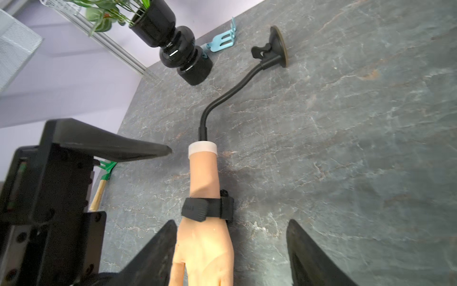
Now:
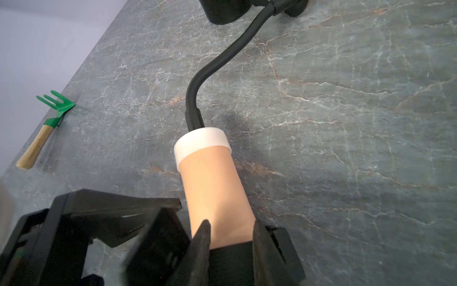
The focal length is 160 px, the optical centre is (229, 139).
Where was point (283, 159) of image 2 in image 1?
[236, 144]
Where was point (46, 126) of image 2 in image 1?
[102, 180]
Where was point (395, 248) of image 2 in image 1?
[283, 162]
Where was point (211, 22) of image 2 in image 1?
[191, 85]
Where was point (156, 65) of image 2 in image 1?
[164, 119]
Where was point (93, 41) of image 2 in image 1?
[120, 118]
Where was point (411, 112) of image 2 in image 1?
[284, 101]
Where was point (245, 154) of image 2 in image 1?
[219, 149]
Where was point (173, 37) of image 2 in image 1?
[171, 100]
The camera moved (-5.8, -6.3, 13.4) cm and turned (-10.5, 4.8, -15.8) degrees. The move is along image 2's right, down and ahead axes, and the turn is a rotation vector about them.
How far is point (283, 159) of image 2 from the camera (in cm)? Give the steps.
Same point in image 1: (236, 144)
Lens distortion: small
Corrected for the turn = (236, 144) rotated by (10.5, -4.8, 15.8) degrees = (225, 115)
Parallax in x = 225 − 283 = -58 px
Pixels from centre = 225 − 229 = -4 px
Depth = (focal length × move right − pixels from centre × move ahead) / parallax = (160 × (-5.8) − (-4) × 13.4) / (-58) = (-928 − (-53.6)) / (-58) = -874.4 / (-58) = 15.1 cm
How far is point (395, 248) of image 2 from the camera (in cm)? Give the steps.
Same point in image 1: (283, 162)
Lens distortion: small, but non-square pixels can throw off triangulation
Depth ≈ 10.8 cm
